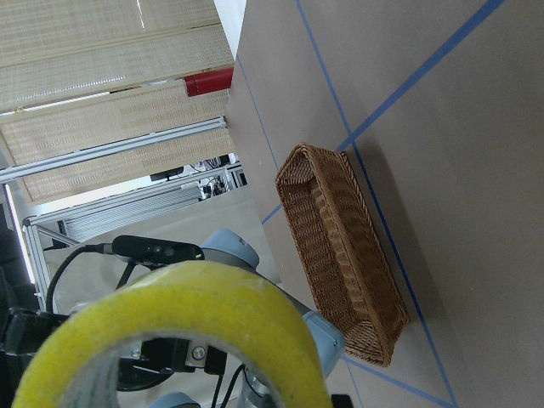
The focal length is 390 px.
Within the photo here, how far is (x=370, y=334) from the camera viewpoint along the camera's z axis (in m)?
0.632

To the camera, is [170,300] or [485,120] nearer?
[170,300]

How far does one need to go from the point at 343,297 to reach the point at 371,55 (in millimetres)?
442

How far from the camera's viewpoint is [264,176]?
3.647 feet

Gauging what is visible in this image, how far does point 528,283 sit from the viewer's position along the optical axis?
1.155 ft

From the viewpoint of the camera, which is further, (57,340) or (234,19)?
(234,19)

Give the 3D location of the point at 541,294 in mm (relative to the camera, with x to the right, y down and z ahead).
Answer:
(235, 80, 341)

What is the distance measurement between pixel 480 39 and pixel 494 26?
1.6 centimetres

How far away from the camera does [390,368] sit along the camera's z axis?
0.687m

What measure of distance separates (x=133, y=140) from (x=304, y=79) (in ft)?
2.665

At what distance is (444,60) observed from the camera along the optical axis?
14.48 inches

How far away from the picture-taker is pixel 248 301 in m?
0.110

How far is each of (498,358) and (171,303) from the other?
0.438 m

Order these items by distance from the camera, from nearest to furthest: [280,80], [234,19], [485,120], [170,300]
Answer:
[170,300], [485,120], [280,80], [234,19]

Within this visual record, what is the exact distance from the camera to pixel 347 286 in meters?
0.715

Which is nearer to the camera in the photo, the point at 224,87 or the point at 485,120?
the point at 485,120

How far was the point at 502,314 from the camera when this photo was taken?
15.49 inches

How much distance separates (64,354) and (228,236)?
479mm

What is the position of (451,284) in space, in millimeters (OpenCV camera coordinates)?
(210, 95, 457)

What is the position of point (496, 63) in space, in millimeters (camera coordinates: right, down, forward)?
(181, -113, 315)

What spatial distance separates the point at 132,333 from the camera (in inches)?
4.18

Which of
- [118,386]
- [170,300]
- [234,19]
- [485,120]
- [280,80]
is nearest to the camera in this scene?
[170,300]

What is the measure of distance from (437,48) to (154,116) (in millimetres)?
1533
